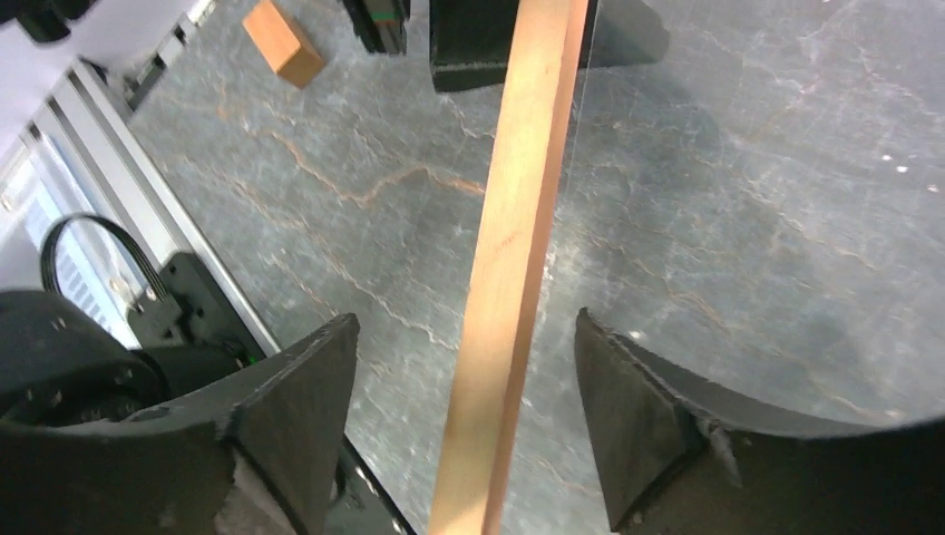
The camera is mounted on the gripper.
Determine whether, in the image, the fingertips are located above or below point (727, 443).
The fingertips appear above point (727, 443) in the image.
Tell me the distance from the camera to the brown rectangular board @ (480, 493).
Approximately 12.5 cm.
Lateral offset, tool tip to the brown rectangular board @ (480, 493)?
It comes to 0.4 cm right.
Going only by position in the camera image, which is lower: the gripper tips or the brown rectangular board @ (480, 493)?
The brown rectangular board @ (480, 493) is lower in the camera image.
